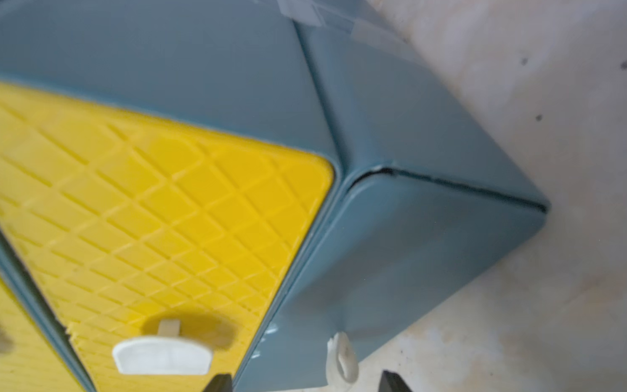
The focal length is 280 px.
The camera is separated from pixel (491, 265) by 10.8 centimeters.
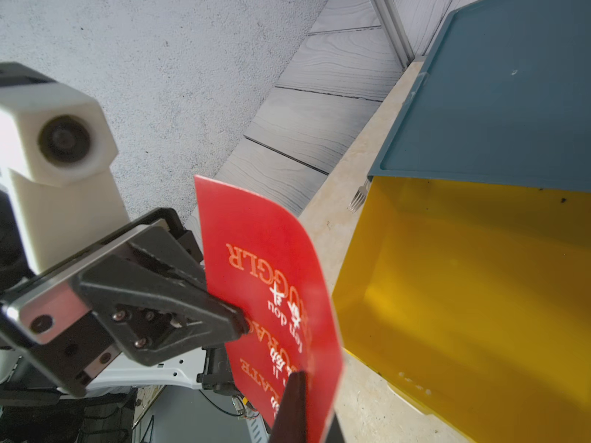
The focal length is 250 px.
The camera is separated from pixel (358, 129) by 73.1 centimeters.
